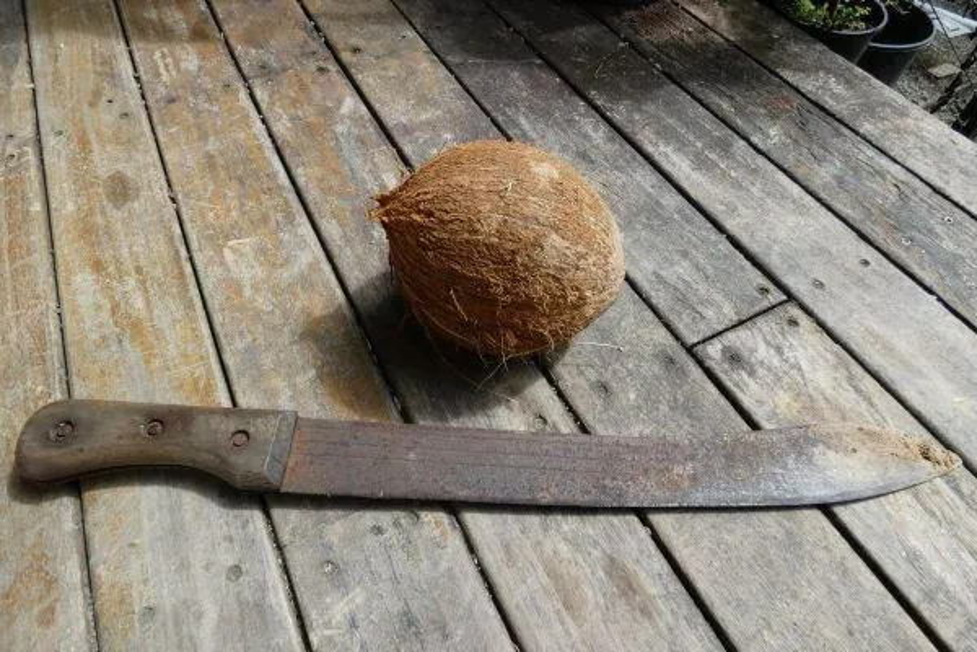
The physical width of the whole coconut located at 500,248 comes out to 13.6 centimetres.
The segment joining the machete handle located at 157,442 and the whole coconut located at 500,248 has a length of 20.9 centimetres.
Measured along its longest side, the machete is about 50.8 centimetres.
Relative to the camera, the whole coconut located at 500,248 sits at a depth of 54.2 centimetres.
The physical length of the machete handle located at 157,442 comes to roughly 14.4 centimetres.
The camera is separated from the machete handle located at 157,442 by 55.2 centimetres.
